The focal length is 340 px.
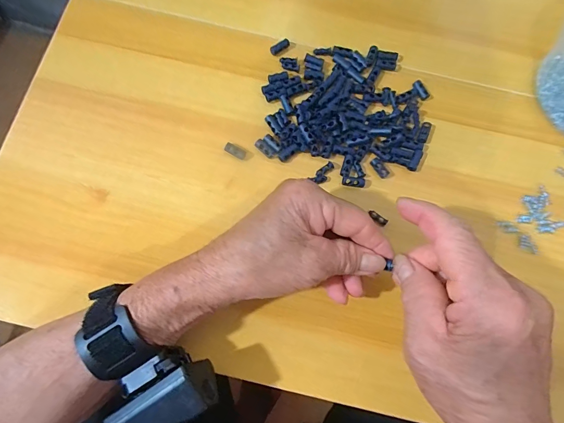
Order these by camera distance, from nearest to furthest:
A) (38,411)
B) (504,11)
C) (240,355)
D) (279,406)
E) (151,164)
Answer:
(38,411), (240,355), (151,164), (504,11), (279,406)

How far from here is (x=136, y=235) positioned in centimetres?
26.0

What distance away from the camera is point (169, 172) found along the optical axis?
27.7 cm

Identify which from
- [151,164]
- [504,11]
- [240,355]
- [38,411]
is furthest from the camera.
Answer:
[504,11]

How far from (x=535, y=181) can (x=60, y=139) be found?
16.02 inches

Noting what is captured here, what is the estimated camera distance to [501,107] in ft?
1.06

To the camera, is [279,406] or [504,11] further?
[279,406]

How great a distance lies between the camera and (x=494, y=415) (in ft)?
0.54

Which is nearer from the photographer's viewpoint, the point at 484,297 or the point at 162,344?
the point at 484,297

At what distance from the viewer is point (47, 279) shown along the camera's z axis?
25.0 centimetres

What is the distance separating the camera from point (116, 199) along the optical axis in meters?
0.27

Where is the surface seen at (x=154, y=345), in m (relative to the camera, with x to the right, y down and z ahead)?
(-0.078, 0.082, 0.202)

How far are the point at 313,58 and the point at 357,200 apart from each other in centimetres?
13.7

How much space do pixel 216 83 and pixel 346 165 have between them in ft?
0.45

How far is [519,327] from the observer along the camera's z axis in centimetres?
15.9

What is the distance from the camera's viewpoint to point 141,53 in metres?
0.31

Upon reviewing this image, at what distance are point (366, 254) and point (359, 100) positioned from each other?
14.6cm

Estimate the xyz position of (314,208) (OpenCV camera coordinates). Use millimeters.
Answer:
(19, -2, 205)

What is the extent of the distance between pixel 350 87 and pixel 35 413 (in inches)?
12.85

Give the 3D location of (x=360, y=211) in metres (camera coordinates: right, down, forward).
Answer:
(0.050, 0.000, 0.220)

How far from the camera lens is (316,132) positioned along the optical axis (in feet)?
0.94

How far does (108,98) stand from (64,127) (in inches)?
1.76

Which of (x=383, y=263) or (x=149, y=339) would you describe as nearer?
(x=149, y=339)
